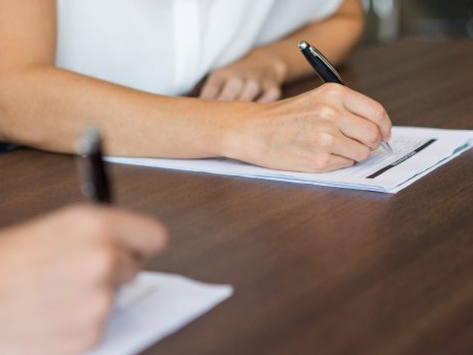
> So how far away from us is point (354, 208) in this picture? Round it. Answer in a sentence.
It's roughly 108cm from the lens.
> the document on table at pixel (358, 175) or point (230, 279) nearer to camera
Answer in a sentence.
Point (230, 279) is nearer the lens.
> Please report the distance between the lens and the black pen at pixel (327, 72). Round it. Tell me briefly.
Roughly 123cm from the viewpoint.
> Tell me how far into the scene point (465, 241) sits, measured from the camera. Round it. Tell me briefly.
Depth: 101cm.
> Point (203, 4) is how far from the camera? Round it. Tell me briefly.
Close to 146cm.
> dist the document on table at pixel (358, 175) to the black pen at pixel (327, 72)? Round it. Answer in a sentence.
It comes to 11cm.
